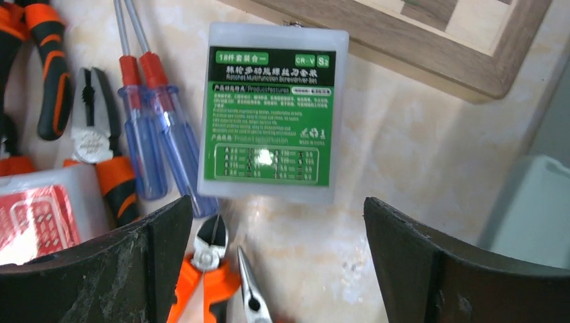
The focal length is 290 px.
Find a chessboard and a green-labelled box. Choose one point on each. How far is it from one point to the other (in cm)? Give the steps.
Chessboard: pixel (430, 47), depth ≈ 18.5 cm
Green-labelled box: pixel (272, 111), depth ≈ 17.2 cm
Gap across the image ≈ 11.0 cm
Depth gap = 18.5 - 17.2 = 1.3 cm
Distance = √(gap across the image² + depth gap²) = √(11.0² + 1.3²) = 11.1 cm
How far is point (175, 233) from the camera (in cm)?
12.4
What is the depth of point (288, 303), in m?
0.221
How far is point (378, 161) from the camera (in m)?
0.213
